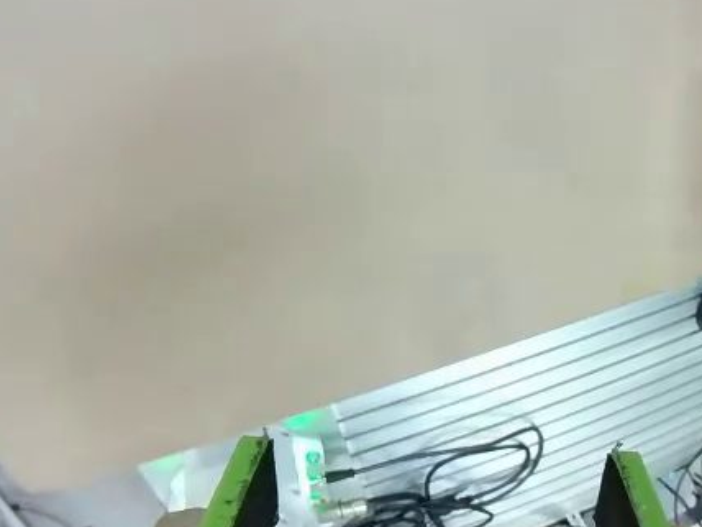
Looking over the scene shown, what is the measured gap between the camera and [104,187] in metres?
0.374

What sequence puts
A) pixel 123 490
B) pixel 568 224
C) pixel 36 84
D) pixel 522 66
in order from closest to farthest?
pixel 36 84 < pixel 522 66 < pixel 568 224 < pixel 123 490

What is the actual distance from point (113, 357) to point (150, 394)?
4.4cm

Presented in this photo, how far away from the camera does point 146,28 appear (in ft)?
1.100

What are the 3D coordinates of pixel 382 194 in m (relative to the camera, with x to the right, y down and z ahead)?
(0.022, -0.048, 0.408)

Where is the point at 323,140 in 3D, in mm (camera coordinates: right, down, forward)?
(-18, -81, 386)

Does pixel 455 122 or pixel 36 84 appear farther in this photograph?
pixel 455 122

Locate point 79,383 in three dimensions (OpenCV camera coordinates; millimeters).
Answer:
(-218, 91, 433)

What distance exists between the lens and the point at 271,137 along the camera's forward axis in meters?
0.379

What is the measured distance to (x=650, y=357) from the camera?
2.355 feet

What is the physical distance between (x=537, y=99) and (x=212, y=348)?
30.0 cm

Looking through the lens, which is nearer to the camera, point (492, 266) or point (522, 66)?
point (522, 66)

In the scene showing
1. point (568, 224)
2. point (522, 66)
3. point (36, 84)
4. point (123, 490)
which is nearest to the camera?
point (36, 84)

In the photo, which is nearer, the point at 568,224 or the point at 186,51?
the point at 186,51

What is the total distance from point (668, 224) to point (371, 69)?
0.937 ft

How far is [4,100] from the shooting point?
335mm

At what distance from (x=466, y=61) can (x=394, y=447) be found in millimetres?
487

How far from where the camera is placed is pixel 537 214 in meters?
0.434

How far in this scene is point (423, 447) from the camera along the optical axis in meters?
0.712

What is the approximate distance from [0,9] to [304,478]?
523 millimetres

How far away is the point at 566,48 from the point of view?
38.0 centimetres

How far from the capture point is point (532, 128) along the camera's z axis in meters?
0.403

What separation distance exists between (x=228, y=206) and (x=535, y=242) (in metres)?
0.231
